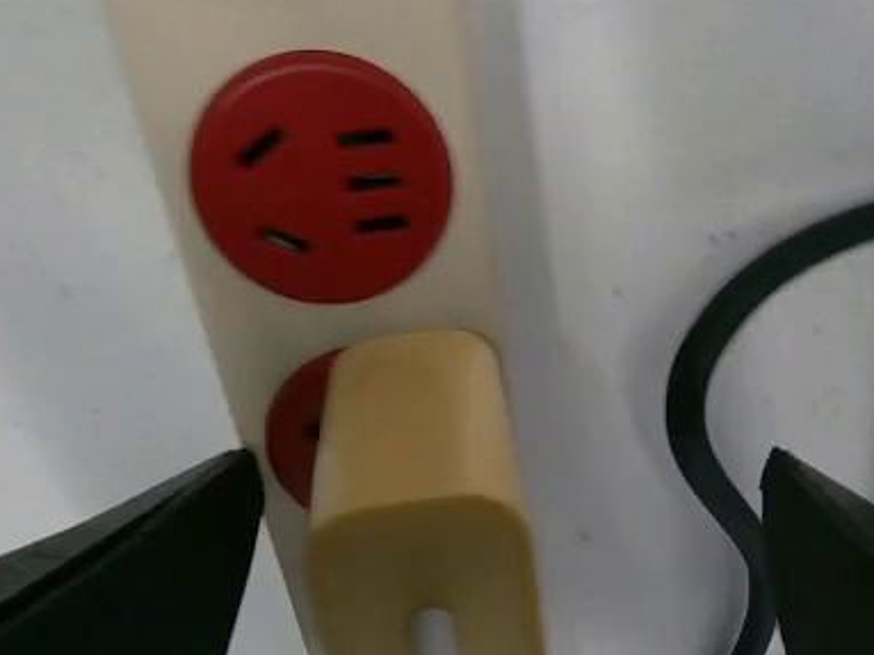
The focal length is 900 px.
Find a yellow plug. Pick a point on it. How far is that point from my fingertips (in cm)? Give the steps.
Where the fingertips would meet: pixel (505, 474), depth: about 14.9 cm
Yellow plug: pixel (421, 528), depth: about 10.6 cm
Forward = object depth - fingertip depth = 10.6 - 14.9 = -4.3 cm
Right of the fingertips: about -0.8 cm
Down from the fingertips: about 0.1 cm
Distance = sqrt(forward^2 + right^2 + down^2) = sqrt((-4.3)^2 + (-0.8)^2 + 0.1^2) = 4.4 cm
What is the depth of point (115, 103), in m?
0.15
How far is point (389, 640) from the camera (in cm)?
11.2
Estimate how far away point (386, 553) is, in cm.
10.7
